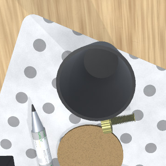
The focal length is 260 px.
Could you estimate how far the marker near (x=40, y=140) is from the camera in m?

approximately 0.345 m

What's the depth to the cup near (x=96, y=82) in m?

approximately 0.312 m

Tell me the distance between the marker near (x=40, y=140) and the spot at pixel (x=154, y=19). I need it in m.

approximately 0.212 m

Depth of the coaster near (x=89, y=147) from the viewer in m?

approximately 0.356 m

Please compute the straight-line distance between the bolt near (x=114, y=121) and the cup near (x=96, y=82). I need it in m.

approximately 0.056 m

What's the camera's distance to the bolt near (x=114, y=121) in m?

approximately 0.325 m

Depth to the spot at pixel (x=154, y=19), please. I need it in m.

approximately 0.301 m

